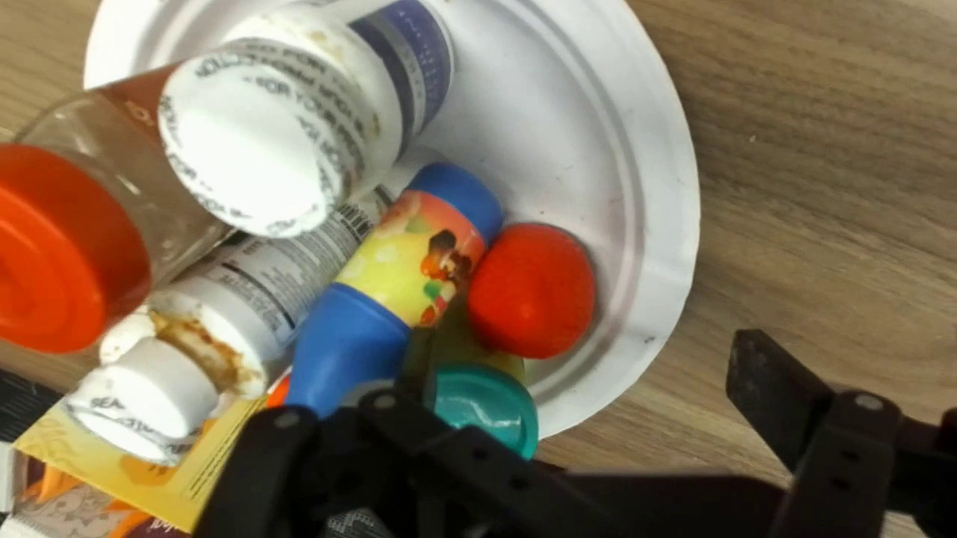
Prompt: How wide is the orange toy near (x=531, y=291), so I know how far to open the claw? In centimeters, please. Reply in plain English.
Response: For the orange toy near (x=531, y=291), the width is 4.3 cm.

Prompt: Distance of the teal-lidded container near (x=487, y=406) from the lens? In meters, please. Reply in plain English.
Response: The distance from the camera to the teal-lidded container near (x=487, y=406) is 0.173 m.

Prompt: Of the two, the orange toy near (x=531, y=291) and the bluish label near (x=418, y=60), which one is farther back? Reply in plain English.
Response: In terms of distance to the camera, between the orange toy near (x=531, y=291) and the bluish label near (x=418, y=60) the larger belongs to the orange toy.

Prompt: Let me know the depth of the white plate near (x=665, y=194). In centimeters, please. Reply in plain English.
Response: The white plate near (x=665, y=194) is at a depth of 16.2 cm.

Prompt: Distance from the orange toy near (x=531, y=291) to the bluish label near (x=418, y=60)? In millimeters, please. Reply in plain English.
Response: The distance from the bluish label near (x=418, y=60) to the orange toy near (x=531, y=291) is 74 mm.

